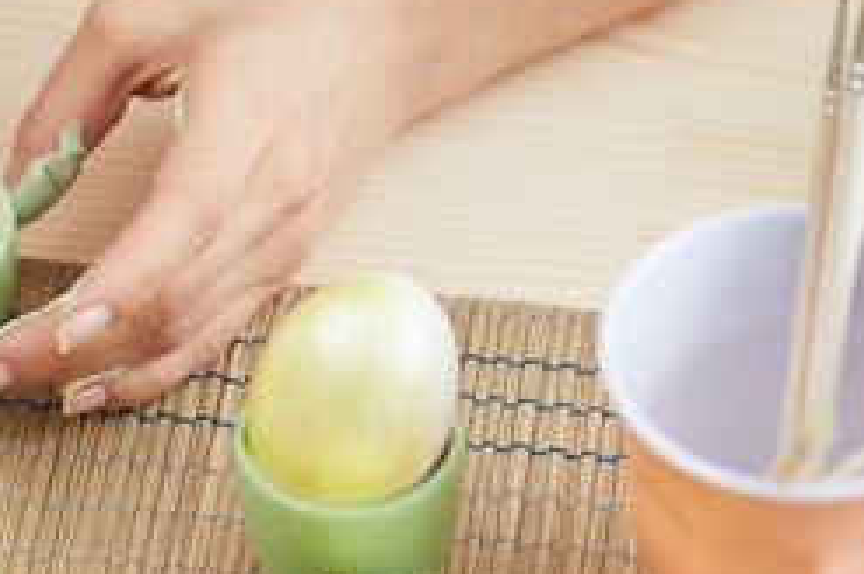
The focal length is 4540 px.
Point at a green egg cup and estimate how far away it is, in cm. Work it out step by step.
Pixel: (351, 526)
Edges: (246, 530), (456, 523)
Size in pixels = sqrt((456 - 246)**2 + (530 - 523)**2) = 210 px
Physical size ~ 4.5 cm
Distance = focal length * physical size / size in pixels = 4540 * 4.5 / 210 = 97.3 cm
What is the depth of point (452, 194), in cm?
109.6
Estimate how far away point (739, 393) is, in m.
0.969
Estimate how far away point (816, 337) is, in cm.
91.1
